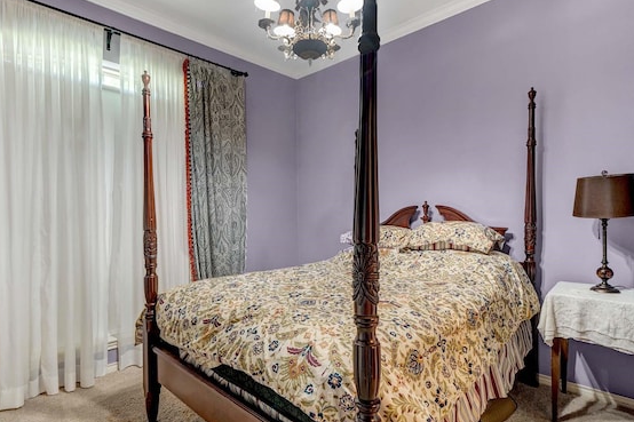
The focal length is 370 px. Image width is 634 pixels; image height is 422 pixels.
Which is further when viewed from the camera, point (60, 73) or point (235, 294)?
point (60, 73)

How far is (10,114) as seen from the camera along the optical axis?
7.63 ft

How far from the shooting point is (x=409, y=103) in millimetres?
3405

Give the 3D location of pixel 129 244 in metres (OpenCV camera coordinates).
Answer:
(-1.49, 0.26, 2.86)

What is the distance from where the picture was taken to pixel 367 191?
1.00 metres

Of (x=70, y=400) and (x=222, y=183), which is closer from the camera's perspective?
(x=70, y=400)

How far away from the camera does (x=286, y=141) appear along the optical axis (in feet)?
14.1

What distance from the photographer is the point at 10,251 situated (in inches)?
90.5

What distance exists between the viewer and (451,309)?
1.66 meters

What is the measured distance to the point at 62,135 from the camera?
8.32 ft

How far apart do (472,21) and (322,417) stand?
3.14 m

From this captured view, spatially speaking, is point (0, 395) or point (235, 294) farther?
point (0, 395)

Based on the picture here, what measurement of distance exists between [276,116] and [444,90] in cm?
187

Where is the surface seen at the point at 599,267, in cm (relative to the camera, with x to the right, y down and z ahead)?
(183, 37, 242)

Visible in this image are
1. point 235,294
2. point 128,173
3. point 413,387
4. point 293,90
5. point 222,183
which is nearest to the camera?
point 413,387

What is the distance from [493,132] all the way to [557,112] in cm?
43

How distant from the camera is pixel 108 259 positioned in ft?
9.10

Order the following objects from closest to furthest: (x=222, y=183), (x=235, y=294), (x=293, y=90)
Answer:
(x=235, y=294) < (x=222, y=183) < (x=293, y=90)

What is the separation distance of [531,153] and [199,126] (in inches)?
106

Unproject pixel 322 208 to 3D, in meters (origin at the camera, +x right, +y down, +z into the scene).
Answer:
(0.06, -0.03, 4.15)

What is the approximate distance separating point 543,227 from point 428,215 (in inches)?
34.2

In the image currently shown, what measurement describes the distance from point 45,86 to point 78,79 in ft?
0.75

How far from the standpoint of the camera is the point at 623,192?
2.07 meters
